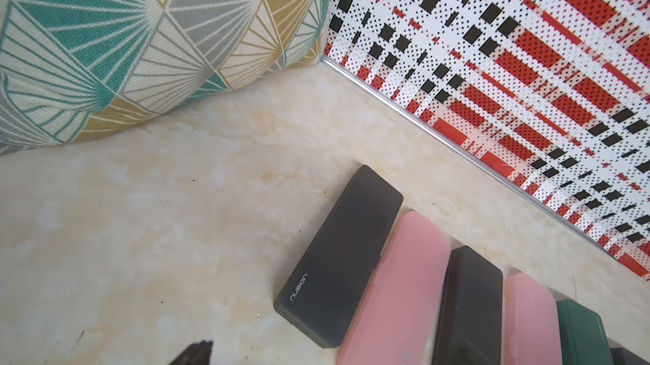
Between the cushion and the black case seen at column 318, row 300, the object deeper in the scene is the black case.
The physical width of the black case seen at column 318, row 300 comes out to 0.068 m.
From the cushion seen at column 102, row 26 to the black case seen at column 318, row 300 it is 0.252 m.
